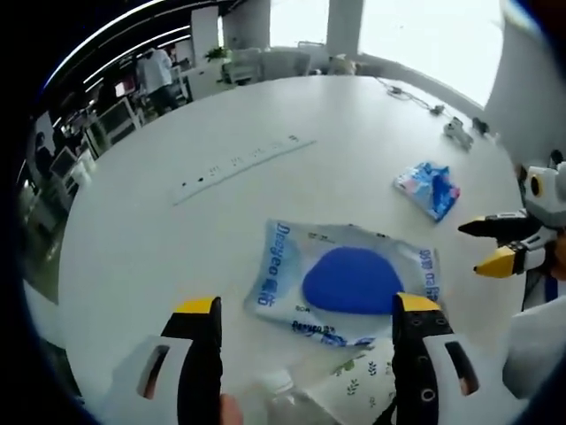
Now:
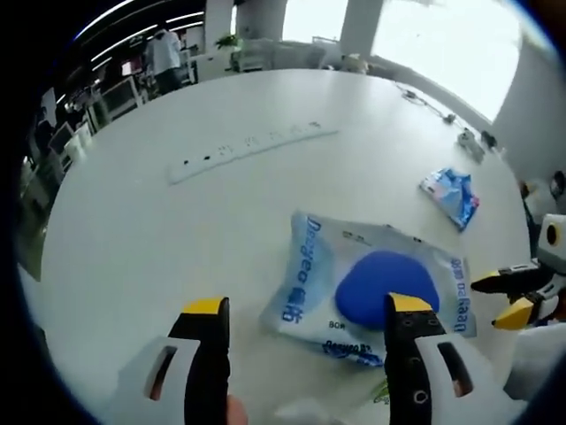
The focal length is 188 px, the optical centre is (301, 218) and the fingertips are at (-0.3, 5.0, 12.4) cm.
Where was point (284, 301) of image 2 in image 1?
[259, 289]
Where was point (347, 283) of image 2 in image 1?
[312, 275]
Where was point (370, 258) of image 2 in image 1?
[334, 253]
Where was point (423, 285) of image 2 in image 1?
[387, 276]
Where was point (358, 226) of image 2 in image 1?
[322, 227]
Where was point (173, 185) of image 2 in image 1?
[173, 206]
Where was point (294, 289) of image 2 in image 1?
[268, 280]
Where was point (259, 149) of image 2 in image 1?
[244, 167]
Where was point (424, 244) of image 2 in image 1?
[388, 239]
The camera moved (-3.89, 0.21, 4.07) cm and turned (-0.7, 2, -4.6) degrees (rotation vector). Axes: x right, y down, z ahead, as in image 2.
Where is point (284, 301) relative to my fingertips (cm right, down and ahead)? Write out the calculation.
Same point in image 1: (259, 289)
Lens distortion: too large to triangulate
Depth ≈ 12.7 cm
Right of the camera ≈ -1.2 cm
Down from the camera ≈ 6.0 cm
From the fingertips = (right, down, depth) - fingertips = (-1.2, 6.0, 12.7) - (-0.3, 5.0, 12.4) = (-0.9, 1.0, 0.3) cm
Would closing now pinch that exact spot? yes
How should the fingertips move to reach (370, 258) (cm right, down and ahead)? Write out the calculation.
Same point in image 1: (334, 253)
Lens distortion: too large to triangulate
Depth ≈ 16.1 cm
Right of the camera ≈ 6.4 cm
Down from the camera ≈ 3.6 cm
From the fingertips = (right, down, depth) - fingertips = (6.4, 3.6, 16.1) - (-0.3, 5.0, 12.4) = (6.7, -1.4, 3.7) cm
Would closing now pinch that exact spot? no
